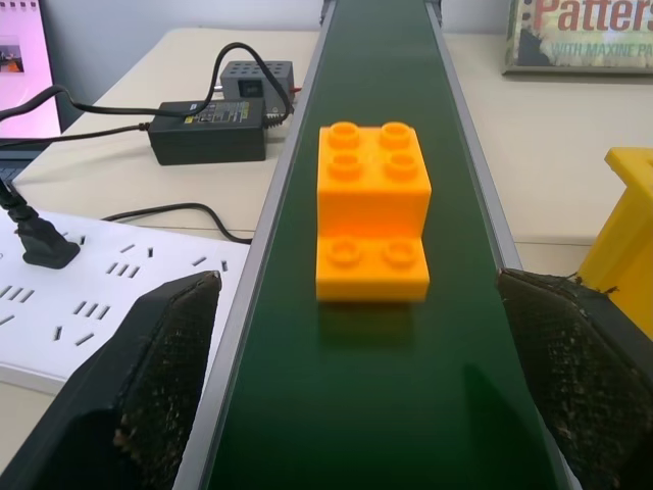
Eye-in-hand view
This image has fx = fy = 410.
> Looking at this photo, is the block or the white power strip farther from where the picture was taken?
The white power strip
> Give an estimate of the overall length of the block.
About 57 millimeters
> Estimate the true distance between the white power strip and the belt.
About 158 millimeters
> Teleop here, how wide is the block so I can set the jaws?
About 32 millimeters
> How far away from the viewer does the black adapter sit?
About 307 millimeters
